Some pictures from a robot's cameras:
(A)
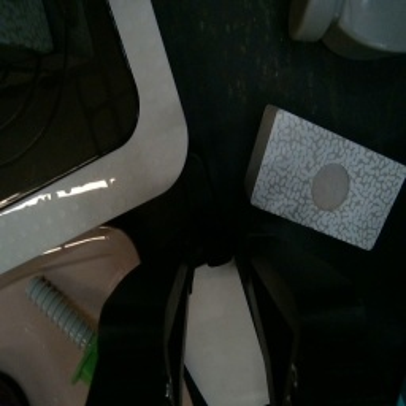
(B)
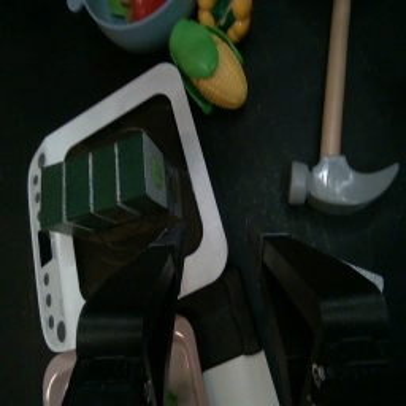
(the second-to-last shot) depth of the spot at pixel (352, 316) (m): 0.071
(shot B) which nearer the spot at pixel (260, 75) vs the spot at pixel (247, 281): spot at pixel (247, 281)
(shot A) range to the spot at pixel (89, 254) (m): 0.149
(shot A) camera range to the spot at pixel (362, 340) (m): 0.072
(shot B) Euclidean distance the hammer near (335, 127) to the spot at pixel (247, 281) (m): 0.119
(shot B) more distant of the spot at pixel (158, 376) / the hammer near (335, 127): hammer near (335, 127)
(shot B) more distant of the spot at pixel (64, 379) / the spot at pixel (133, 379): spot at pixel (64, 379)
